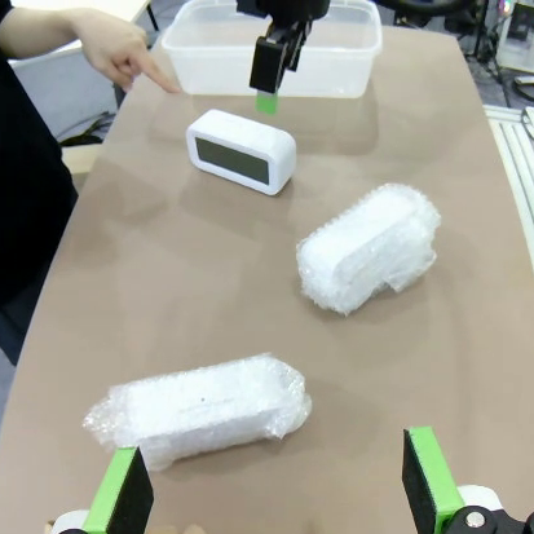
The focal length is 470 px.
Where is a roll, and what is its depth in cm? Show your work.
Position in the image: (198, 411)
Edges: (95, 439), (304, 386)
Apparent size = √((304 - 95)² + (439 - 386)²) = 216 px
True size ≈ 17.5 cm
Distance from the camera = focal length · true size / apparent size = 470 · 17.5 / 216 = 38.1 cm
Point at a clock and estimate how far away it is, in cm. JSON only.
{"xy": [241, 151], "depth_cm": 54.0}
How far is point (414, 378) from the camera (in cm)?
45.8
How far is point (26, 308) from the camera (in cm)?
71.2
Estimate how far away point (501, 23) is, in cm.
200.2
